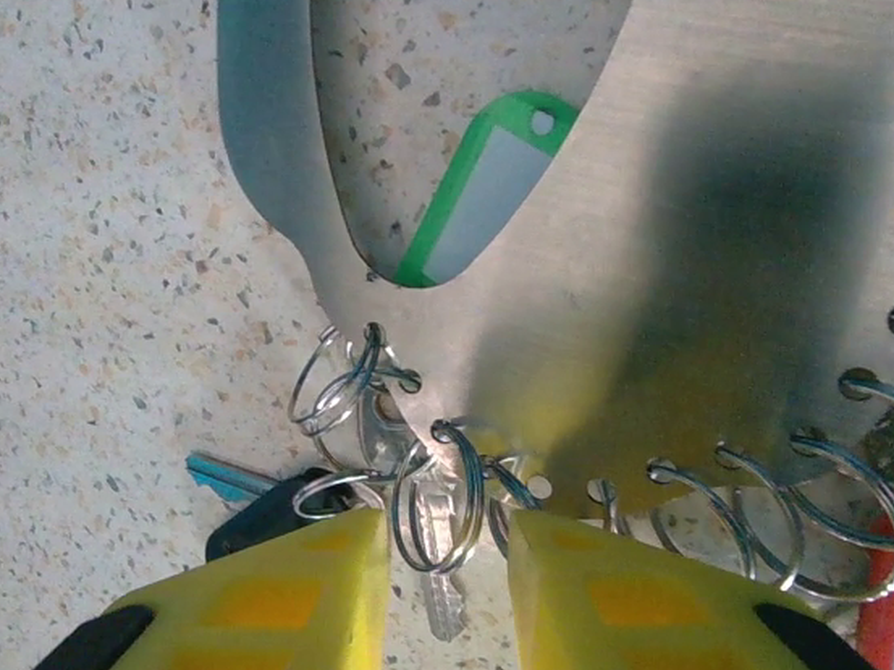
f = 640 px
Prompt: Which direction, right or left, would the teal key near x=228, y=474 need to go to end up on the other side of the grey label near x=485, y=195 as seen by the camera?
Response: Right.

Prompt: The arm must reach the grey label near x=485, y=195, starting from the black fob near x=267, y=512; which direction across the image is that, left or right?
Response: Right.

Prompt: A horizontal line sweeps up the photo from the bottom edge. Which of the grey label near x=485, y=195 or the teal key near x=228, y=474 does it touch first?
Response: The teal key.

